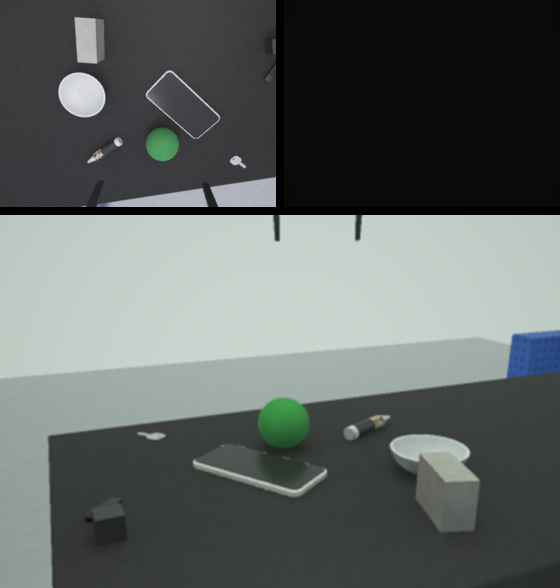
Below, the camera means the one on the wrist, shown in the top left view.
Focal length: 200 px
- The plug @ [274, 69] is how far from the key @ [237, 161] in inches?
- 8.4 inches
- Under 7.1 inches from the camera, the marker @ [105, 149]?
- No
- In this picture, how far from the camera is the key @ [237, 161] in inches?
- 17.3 inches
- The block @ [89, 39] is how far from the camera in inches?
- 12.9 inches
- From where this photo was taken, how far away is the phone @ [182, 104] in inches?
- 15.6 inches
- In the actual world, pixel [1, 19] is how far from the block @ [89, 39] in inches?
- 7.5 inches
- Say the depth of the ball @ [162, 144]. Measure in inches.
- 14.7 inches
- Relative to the camera, is the bowl @ [81, 94] farther off than pixel [173, 184]?
- No
